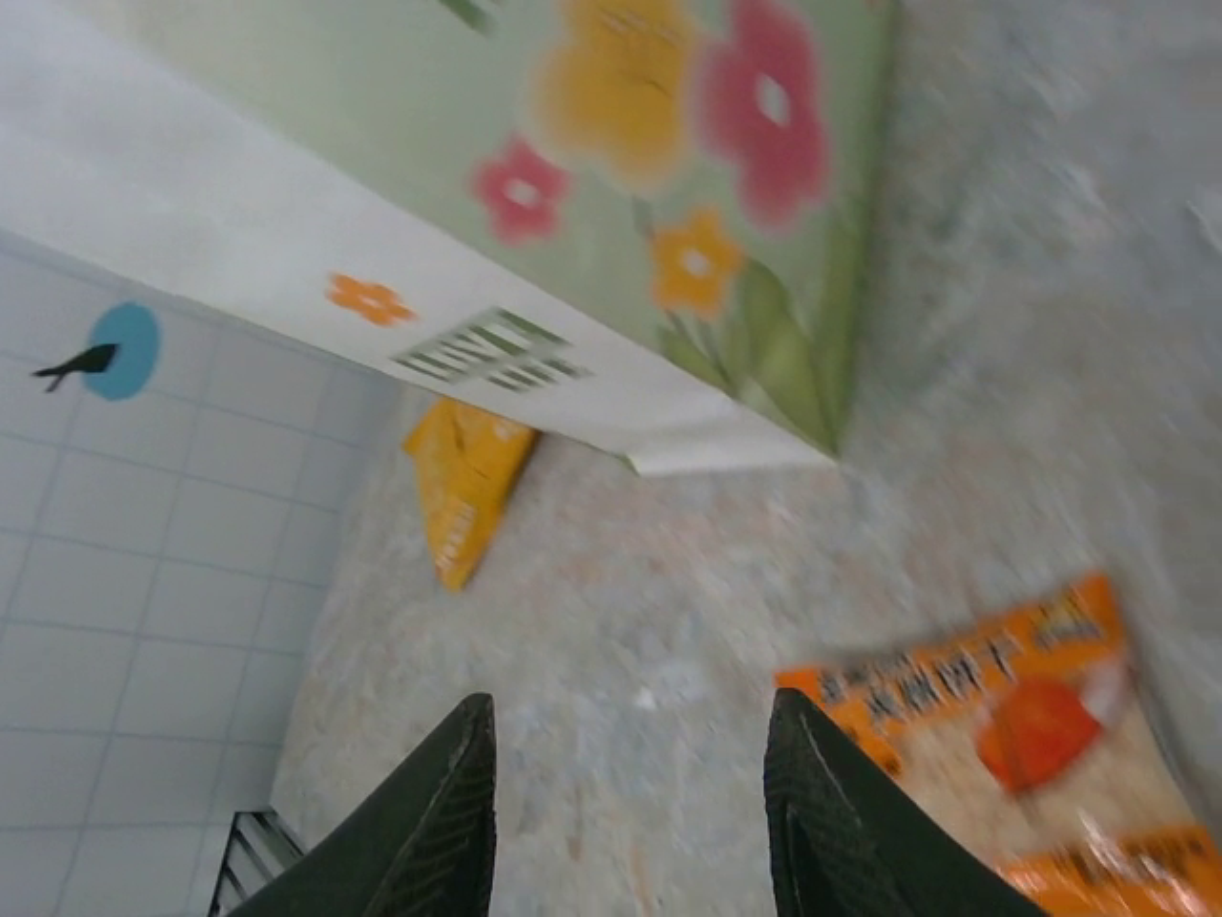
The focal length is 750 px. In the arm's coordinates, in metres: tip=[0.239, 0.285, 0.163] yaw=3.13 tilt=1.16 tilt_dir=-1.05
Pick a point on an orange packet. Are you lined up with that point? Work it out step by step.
Orange packet: at (1012, 736)
Going straight down, the gripper lands at: (1074, 772)
Error right in the picture ≈ -0.011 m
Error up in the picture ≈ 0.009 m
Picture right, in the arm's axes = (cos(yaw), sin(yaw)) = (cos(3.13), sin(3.13)) = (-1.000, 0.012)
Picture up, in the arm's axes = (-sin(yaw), cos(yaw)) = (-0.012, -1.000)
Move = error right · picture right + error up · picture up = -0.011 · (-1.000, 0.012) + 0.009 · (-0.012, -1.000) = (0.011, -0.009) m
Goal = tip + move = (0.239, 0.285) + (0.011, -0.009) = (0.250, 0.276) m
Distance to move = √(0.011² + (-0.009)²) = 0.014 m
Lined up (within 0.02 m)? 0.014 < 0.02, so yes
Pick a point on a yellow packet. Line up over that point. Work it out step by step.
Yellow packet: at (464, 482)
Going straight down, the gripper lands at: (1074, 772)
Error right in the picture ≈ -0.282 m
Error up in the picture ≈ 0.169 m
Picture right, in the arm's axes = (cos(yaw), sin(yaw)) = (cos(3.13), sin(3.13)) = (-1.000, 0.012)
Picture up, in the arm's axes = (-sin(yaw), cos(yaw)) = (-0.012, -1.000)
Move = error right · picture right + error up · picture up = -0.282 · (-1.000, 0.012) + 0.169 · (-0.012, -1.000) = (0.280, -0.172) m
Goal = tip + move = (0.239, 0.285) + (0.280, -0.172) = (0.519, 0.113) m
Distance to move = √(0.280² + (-0.172)²) = 0.329 m
Lined up already (within 0.02 m)? 0.329 ≥ 0.02, so no
